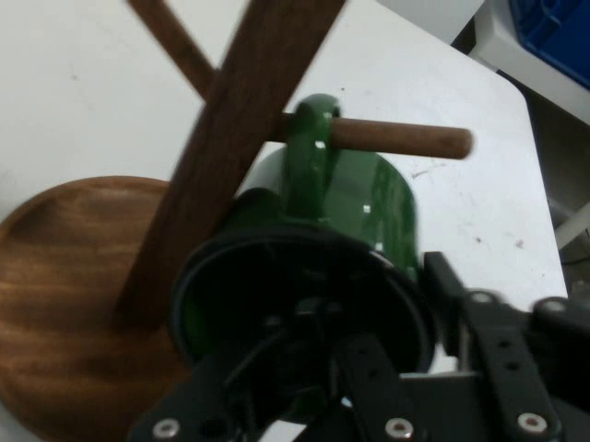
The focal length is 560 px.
Operator: Relative to the peg, is steering to the right a move away from or toward it?
Robot: toward
Operator: To set a cup down as far from the peg as possible, which side of the image should it go on, left or right?
Robot: left
Operator: Scrolling through this picture from its lower end, which of the mug or the peg do you come across first?
Robot: the mug
